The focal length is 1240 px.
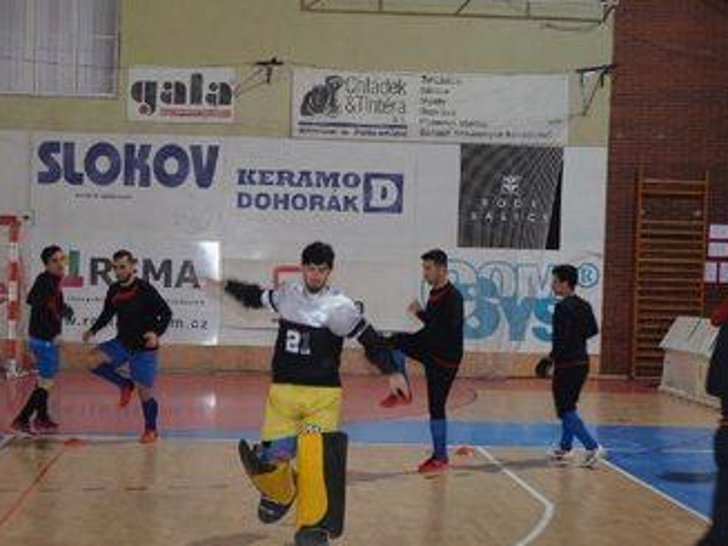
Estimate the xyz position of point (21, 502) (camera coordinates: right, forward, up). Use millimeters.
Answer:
(-2720, 9568, -1818)

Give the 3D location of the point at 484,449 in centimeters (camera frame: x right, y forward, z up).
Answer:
(131, 1361, -193)

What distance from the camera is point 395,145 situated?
73.6 feet

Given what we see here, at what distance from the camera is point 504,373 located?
73.8 ft

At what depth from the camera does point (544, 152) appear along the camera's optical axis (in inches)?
895

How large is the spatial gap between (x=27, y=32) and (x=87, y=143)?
2.23 metres

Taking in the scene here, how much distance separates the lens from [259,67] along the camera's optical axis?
22.1m

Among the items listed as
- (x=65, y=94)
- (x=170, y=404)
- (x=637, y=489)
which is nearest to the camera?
(x=637, y=489)

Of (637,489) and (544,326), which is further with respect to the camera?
(544,326)

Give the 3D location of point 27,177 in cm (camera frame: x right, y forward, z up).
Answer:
(-595, 2162, 170)

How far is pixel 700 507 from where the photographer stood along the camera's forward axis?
10.6 meters

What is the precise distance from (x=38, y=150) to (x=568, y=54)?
31.4 ft

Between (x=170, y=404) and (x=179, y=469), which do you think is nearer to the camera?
(x=179, y=469)

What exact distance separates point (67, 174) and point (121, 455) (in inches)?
418

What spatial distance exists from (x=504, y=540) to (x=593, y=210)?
1455cm

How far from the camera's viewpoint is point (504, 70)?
74.2 feet

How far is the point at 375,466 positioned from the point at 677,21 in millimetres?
13910

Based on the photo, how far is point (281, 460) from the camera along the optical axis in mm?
8406

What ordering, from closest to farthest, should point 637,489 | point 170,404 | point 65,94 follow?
point 637,489
point 170,404
point 65,94

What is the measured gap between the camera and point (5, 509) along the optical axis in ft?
30.5

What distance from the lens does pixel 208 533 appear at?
28.8 ft

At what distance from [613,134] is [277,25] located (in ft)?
20.9

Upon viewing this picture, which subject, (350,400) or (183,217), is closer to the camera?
(350,400)
